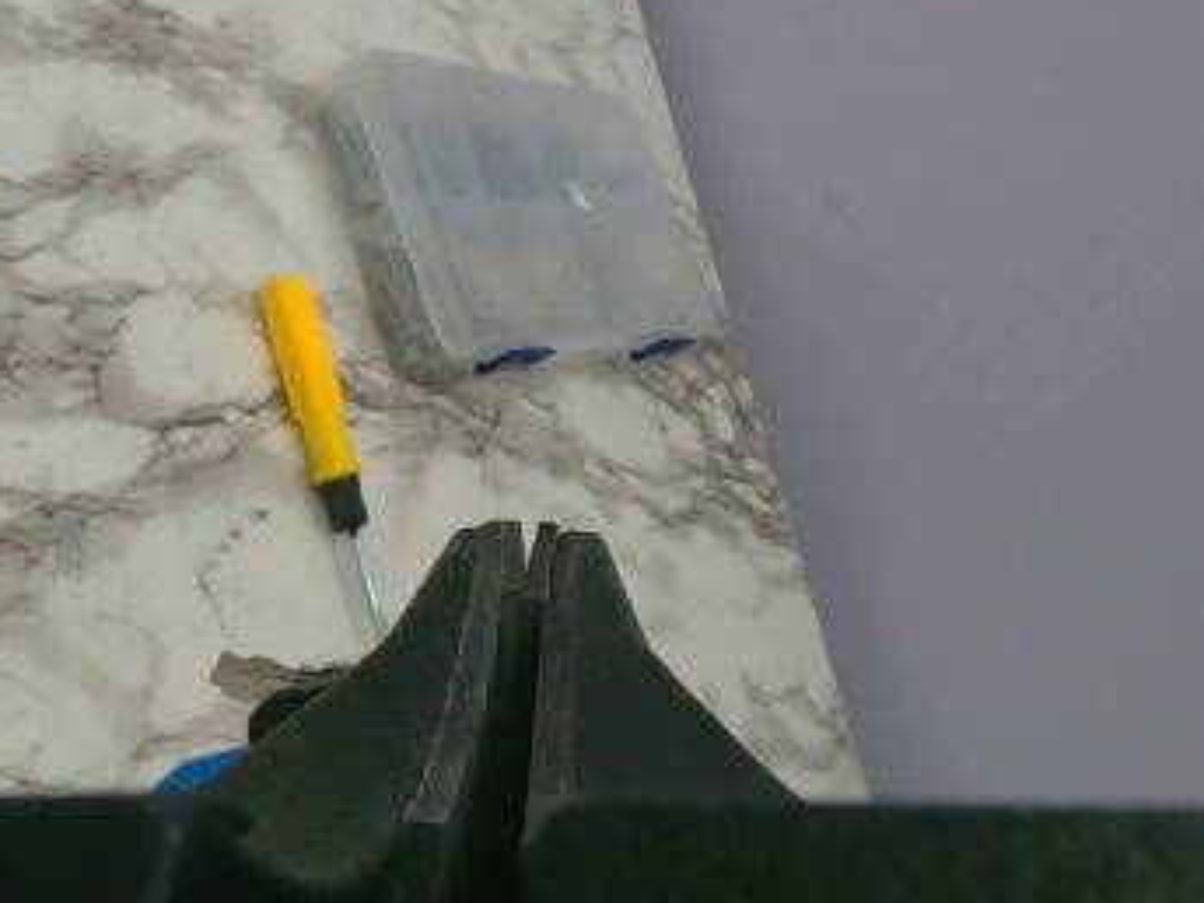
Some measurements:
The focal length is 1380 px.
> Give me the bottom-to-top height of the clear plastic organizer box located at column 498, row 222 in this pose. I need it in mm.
49mm
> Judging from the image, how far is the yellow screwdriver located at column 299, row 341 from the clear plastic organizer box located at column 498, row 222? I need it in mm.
112mm
